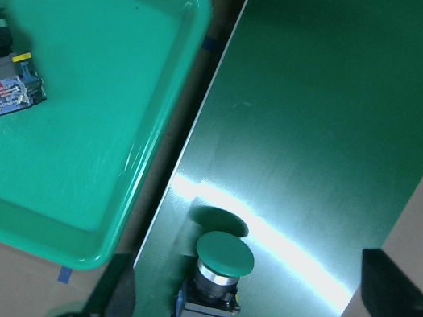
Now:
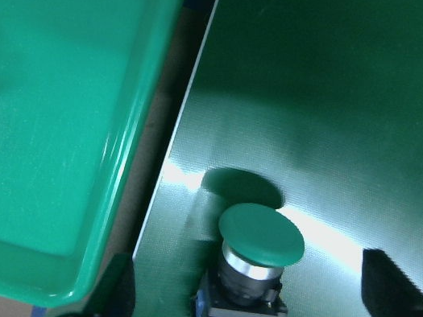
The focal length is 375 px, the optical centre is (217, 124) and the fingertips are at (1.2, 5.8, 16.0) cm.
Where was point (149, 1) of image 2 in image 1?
[176, 44]
